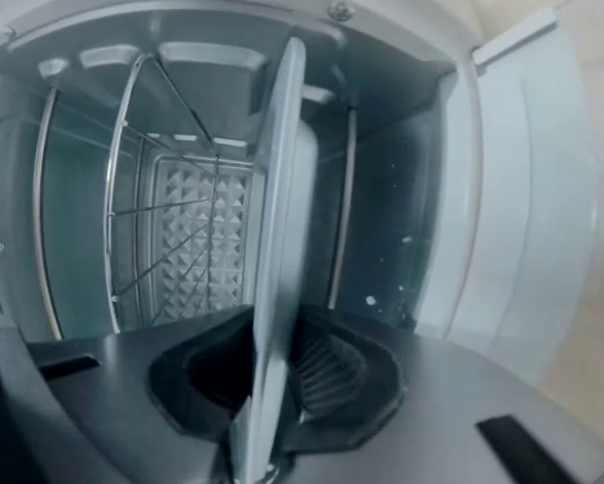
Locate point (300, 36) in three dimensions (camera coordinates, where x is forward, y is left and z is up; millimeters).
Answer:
(53, -2, 81)

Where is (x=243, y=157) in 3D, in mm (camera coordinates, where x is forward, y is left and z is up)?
(220, 72, 104)

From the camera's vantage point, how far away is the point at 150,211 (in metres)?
0.226

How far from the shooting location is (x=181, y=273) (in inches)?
10.38

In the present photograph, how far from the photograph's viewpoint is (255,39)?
0.054 metres

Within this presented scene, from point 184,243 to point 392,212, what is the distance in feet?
0.886

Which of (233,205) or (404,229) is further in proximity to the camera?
(233,205)

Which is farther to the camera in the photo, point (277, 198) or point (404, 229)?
point (404, 229)

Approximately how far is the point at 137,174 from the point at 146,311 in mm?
200

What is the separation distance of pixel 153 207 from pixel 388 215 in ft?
0.923

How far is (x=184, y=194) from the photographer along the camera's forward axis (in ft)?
0.781

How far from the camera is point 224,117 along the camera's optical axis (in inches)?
4.56

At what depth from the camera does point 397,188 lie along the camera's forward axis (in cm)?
9.1

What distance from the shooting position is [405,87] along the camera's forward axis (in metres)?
0.061

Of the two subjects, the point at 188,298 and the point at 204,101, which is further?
the point at 188,298

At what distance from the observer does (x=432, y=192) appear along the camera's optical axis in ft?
0.222

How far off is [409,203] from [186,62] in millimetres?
131

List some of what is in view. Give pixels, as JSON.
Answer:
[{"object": "baking tray", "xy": [274, 249]}, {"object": "wire rack", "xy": [132, 209]}]
